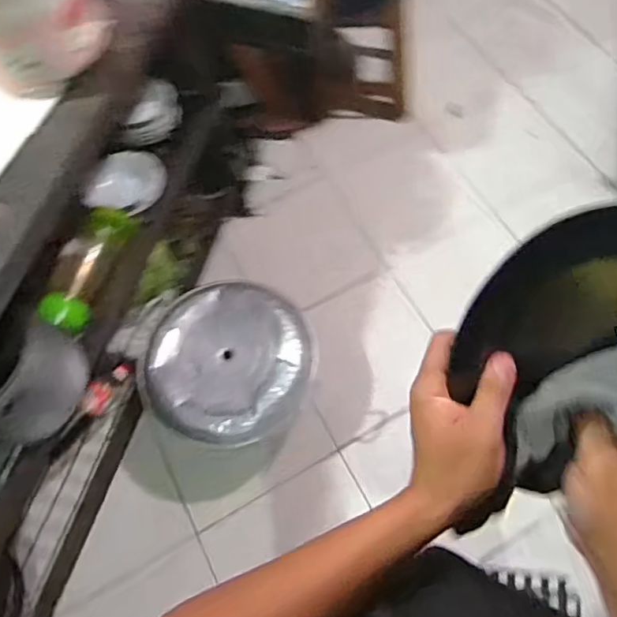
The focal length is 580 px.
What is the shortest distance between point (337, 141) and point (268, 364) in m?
1.00

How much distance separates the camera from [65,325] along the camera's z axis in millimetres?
1246

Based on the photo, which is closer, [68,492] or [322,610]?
[322,610]

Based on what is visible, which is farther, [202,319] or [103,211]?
[202,319]

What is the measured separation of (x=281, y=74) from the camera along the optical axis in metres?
1.99

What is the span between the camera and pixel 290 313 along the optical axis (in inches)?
58.42

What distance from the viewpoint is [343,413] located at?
1836 mm

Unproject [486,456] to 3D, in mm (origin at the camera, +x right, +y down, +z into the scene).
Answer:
(120, 99, 390)

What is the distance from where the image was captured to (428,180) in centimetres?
203.0

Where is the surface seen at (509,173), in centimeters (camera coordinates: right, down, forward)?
(80.3, -54.1, 223.3)

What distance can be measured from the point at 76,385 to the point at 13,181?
1.341 feet

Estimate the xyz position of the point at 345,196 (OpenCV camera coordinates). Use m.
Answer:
(0.136, -0.401, 2.048)

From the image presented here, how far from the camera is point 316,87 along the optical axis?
2106 millimetres

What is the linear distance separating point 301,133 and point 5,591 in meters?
1.64

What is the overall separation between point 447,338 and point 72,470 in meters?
1.46

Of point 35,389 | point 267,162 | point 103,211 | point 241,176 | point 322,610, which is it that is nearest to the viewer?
point 322,610

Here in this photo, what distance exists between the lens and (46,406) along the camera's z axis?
1.14 metres

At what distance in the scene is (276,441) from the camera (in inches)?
61.35

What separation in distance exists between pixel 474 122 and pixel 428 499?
207.2cm

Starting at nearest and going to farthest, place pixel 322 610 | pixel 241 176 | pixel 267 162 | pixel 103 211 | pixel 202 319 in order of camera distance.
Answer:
1. pixel 322 610
2. pixel 103 211
3. pixel 202 319
4. pixel 241 176
5. pixel 267 162

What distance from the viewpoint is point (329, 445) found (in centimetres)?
161.5

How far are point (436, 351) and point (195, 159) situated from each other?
1.41 m
